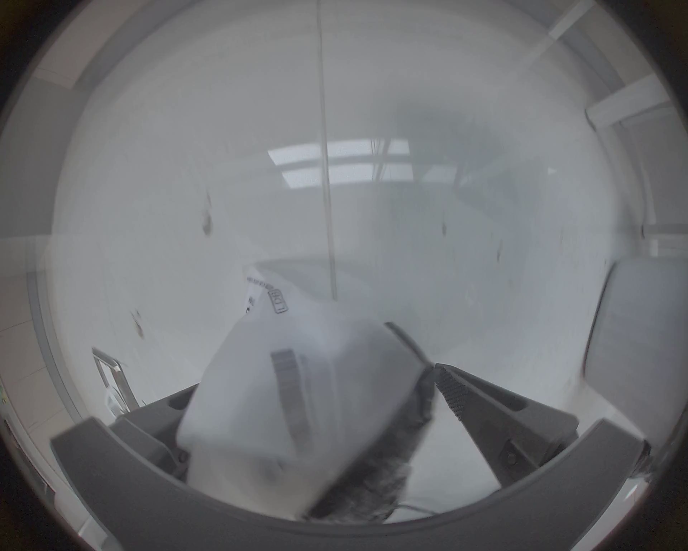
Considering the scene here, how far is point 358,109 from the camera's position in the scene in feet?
0.348

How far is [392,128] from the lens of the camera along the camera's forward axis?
10.9cm

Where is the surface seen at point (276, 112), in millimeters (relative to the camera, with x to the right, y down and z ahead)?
(-50, -121, 105)

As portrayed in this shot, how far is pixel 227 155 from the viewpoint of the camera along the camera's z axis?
110 mm

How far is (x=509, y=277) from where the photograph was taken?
0.403ft

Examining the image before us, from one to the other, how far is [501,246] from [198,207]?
24.3cm

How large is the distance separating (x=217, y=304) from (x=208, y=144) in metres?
0.128

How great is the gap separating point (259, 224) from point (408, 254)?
4.15 inches

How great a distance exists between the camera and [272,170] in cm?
11.3

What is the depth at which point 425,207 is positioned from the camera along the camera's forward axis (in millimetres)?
118

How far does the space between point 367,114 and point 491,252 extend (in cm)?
14.1

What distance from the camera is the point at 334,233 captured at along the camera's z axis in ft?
0.398

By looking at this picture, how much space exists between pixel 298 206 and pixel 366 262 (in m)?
0.060

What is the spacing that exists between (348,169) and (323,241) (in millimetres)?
52

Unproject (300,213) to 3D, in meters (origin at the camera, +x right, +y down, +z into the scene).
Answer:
(-0.029, -0.042, 0.119)

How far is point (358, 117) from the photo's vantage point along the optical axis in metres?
0.107

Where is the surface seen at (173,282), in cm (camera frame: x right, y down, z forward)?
(-14.3, 0.6, 12.1)

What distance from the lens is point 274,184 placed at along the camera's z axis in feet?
0.378
